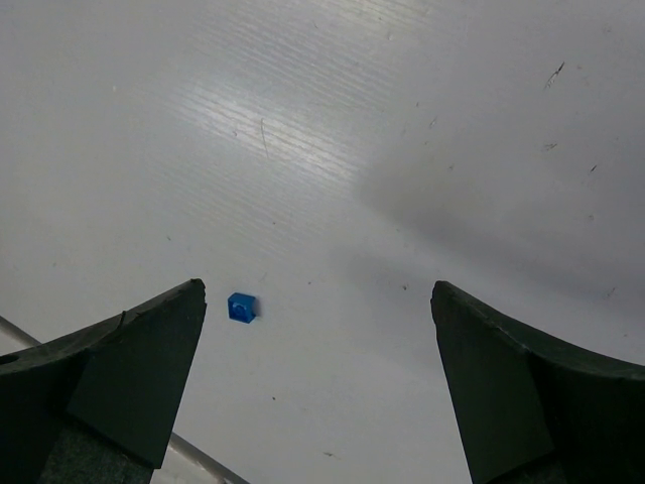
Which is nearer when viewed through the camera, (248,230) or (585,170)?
(585,170)

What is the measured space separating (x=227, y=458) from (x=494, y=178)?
12.46 inches

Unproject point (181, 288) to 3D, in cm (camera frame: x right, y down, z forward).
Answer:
(-5.0, 1.6, 13.2)

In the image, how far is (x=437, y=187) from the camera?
7.67 inches

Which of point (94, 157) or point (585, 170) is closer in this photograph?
point (585, 170)

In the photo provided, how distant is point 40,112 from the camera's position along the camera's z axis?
27.4 cm

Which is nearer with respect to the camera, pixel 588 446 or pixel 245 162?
pixel 588 446

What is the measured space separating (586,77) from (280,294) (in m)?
0.195

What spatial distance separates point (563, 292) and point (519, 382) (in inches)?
5.33

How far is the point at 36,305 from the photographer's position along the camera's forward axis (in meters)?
0.364

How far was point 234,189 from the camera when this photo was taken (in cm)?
23.9

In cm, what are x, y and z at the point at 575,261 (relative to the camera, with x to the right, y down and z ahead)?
(11.5, 1.0, 18.4)

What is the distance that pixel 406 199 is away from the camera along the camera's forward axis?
203 mm

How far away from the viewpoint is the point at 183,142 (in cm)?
23.9

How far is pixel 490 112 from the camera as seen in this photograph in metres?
0.175

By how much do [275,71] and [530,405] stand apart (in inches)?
7.37

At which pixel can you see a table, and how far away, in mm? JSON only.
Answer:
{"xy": [403, 121], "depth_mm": 190}

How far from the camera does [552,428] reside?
0.067 metres
